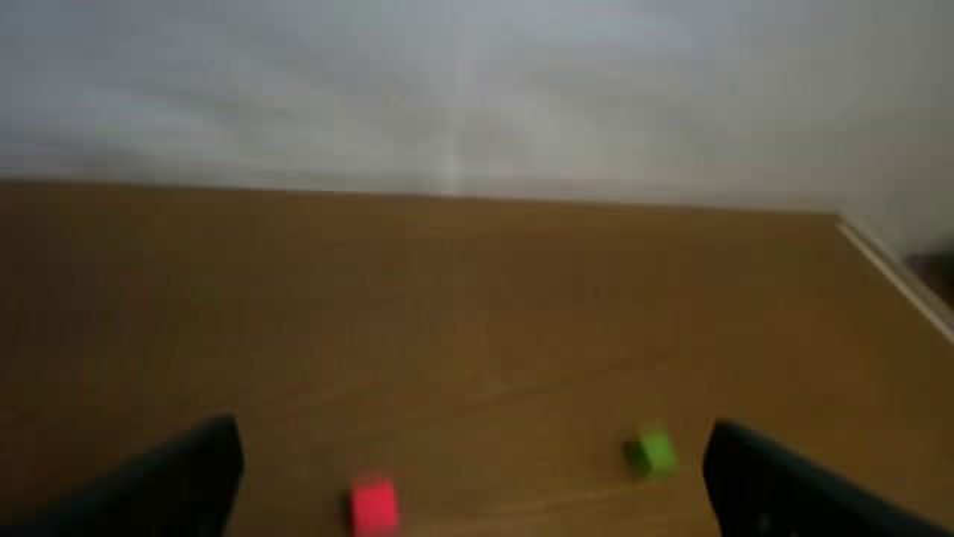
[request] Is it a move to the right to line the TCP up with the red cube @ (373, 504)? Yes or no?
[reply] no
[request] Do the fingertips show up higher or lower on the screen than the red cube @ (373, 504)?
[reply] The fingertips are higher in the picture.
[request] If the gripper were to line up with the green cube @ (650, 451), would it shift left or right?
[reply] For the green cube @ (650, 451), it's right.
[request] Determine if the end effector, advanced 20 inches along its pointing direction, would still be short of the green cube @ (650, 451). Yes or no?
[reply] no
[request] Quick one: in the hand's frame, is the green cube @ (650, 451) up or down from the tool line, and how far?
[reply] Move 9.0 inches down.
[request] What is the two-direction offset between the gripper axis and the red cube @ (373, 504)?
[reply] Move the gripper 2.5 inches left and 7.7 inches down.
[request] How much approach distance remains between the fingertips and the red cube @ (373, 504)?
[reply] 5.4 inches from the fingertips.
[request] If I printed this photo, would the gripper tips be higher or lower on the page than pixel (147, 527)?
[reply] In the photo, the gripper tips appear higher than pixel (147, 527).
